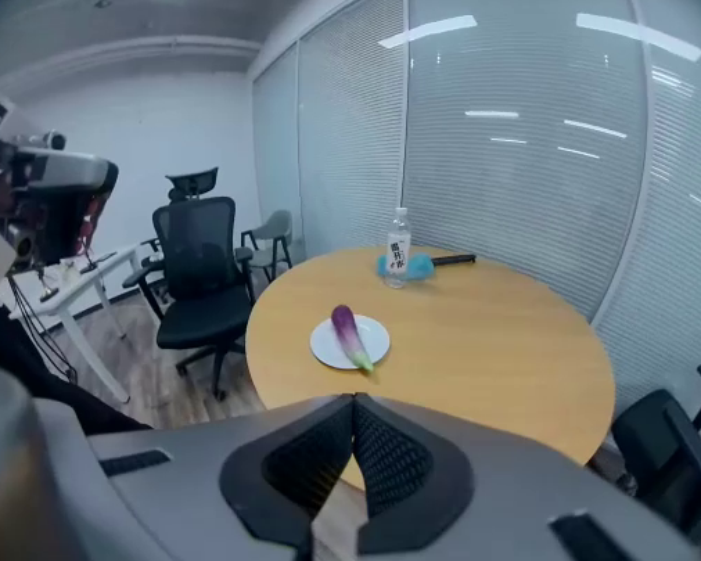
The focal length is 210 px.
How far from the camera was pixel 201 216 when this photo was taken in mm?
1135

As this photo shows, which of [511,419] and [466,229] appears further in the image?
[466,229]

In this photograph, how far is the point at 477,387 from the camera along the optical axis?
0.296 m

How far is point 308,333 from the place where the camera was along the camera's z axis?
1.409ft

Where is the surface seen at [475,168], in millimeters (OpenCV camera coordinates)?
(550, -506, 789)

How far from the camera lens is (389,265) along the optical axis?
0.588 m

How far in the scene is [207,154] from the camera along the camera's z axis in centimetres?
207.4

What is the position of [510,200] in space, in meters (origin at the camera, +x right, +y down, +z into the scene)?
(0.666, -0.348, 0.723)

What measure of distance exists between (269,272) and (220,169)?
4.946 ft

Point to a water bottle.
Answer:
[399, 258]

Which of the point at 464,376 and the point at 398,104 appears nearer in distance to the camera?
the point at 464,376

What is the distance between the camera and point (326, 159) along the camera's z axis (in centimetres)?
147.8

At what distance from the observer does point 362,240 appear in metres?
1.475

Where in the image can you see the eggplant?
[349,331]

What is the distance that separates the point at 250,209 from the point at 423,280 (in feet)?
8.787

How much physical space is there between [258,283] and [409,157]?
6.288 feet

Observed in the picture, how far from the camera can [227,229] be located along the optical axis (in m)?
1.212

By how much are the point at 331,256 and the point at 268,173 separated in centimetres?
198.9

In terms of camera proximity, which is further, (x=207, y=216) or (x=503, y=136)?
(x=207, y=216)
